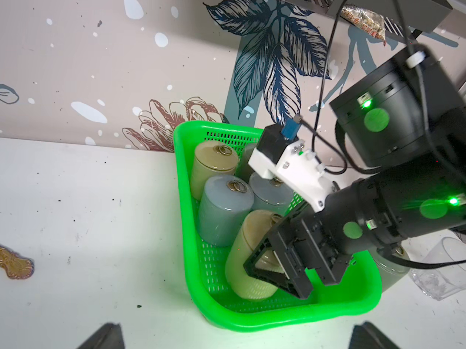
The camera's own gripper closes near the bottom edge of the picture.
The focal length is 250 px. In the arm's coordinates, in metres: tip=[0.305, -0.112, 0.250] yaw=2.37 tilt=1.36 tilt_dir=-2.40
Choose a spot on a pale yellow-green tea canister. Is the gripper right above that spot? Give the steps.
Pale yellow-green tea canister: pixel (248, 250)
Spot straight below the gripper: below the picture
Gap right in the picture ≈ 0.047 m
Gap up in the picture ≈ 0.137 m
Picture right, in the arm's axes = (cos(yaw), sin(yaw)) = (cos(2.37), sin(2.37)) = (-0.717, 0.697)
Picture up, in the arm's axes = (-sin(yaw), cos(yaw)) = (-0.697, -0.717)
Move = gap right × picture right + gap up × picture up = 0.047 × (-0.717, 0.697) + 0.137 × (-0.697, -0.717) = (-0.129, -0.065) m
Target = tip + move = (0.305, -0.112) + (-0.129, -0.065) = (0.176, -0.177) m
Length of the move = √((-0.129)² + (-0.065)²) = 0.144 m
Lined up (within 0.02 m)? 0.144 ≥ 0.02, so no
